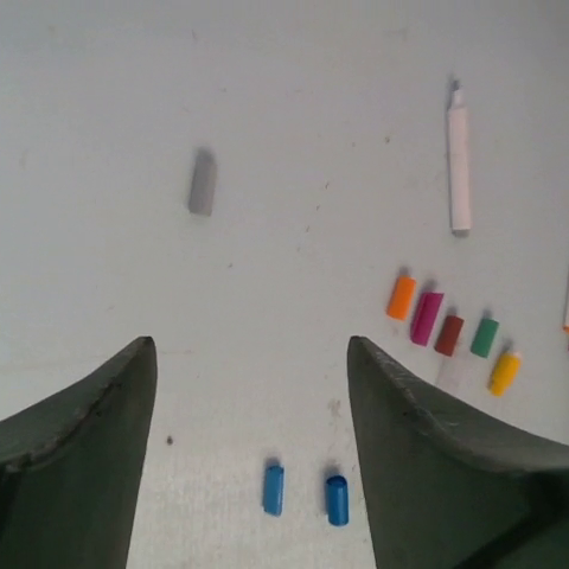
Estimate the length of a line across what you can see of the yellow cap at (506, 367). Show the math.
Actual size ≈ 3.8 cm
Endpoints: (494, 393), (514, 352)
Apparent size = √((514 - 494)² + (393 - 352)²) = 46 px
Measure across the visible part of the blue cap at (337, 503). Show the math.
Actual size ≈ 3.5 cm
Endpoints: (337, 475), (337, 525)
Apparent size = 525 - 475 = 50 px
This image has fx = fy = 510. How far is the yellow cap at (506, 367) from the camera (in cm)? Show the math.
Depth = focal length × actual size / apparent size = 510 × 3.8 / 46 = 42.1 cm
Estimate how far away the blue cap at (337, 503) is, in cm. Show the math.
Depth = focal length × actual size / apparent size = 510 × 3.5 / 50 = 35.7 cm
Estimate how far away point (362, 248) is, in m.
0.350
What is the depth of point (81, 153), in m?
0.269
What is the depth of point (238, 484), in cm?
33.4
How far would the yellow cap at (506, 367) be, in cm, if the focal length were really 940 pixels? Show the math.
Depth = focal length × actual size / apparent size = 940 × 3.8 / 46 = 77.7 cm
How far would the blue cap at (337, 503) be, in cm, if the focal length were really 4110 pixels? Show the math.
Depth = focal length × actual size / apparent size = 4110 × 3.5 / 50 = 287.7 cm
